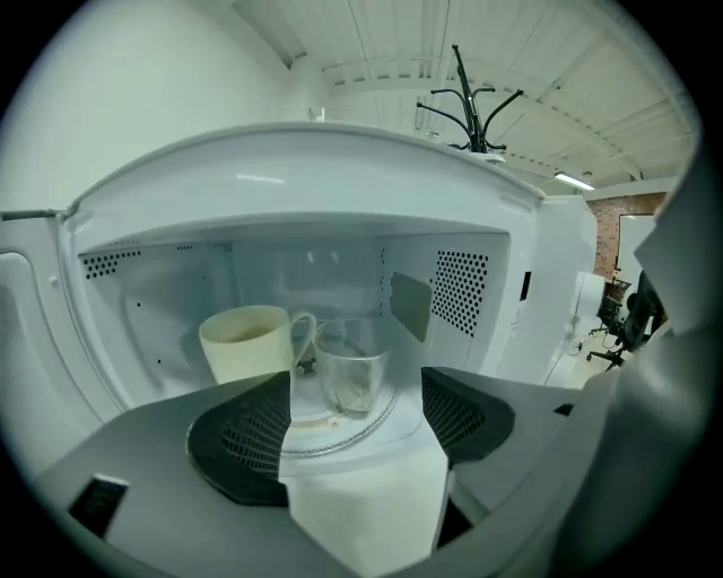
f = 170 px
[INFO] the point at (x=498, y=160) depth (cm): 26.2
[INFO] cream mug in view: Yes.
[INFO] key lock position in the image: Not visible.
